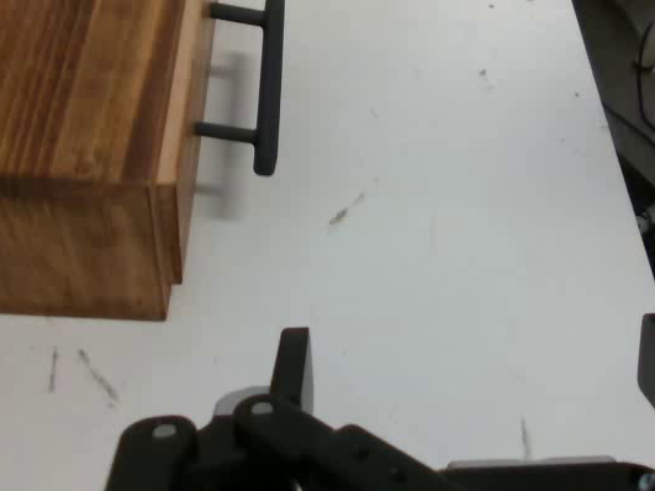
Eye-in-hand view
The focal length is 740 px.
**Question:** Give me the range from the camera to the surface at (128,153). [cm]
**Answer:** 39.1 centimetres.

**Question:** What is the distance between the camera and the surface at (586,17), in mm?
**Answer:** 1946 millimetres.

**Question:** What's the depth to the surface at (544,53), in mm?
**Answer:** 696 millimetres.

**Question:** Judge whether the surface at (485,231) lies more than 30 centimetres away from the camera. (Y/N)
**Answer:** Y.

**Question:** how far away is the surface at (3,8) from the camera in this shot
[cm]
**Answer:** 44.0 centimetres.

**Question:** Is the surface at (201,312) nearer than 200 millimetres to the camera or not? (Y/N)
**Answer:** N.

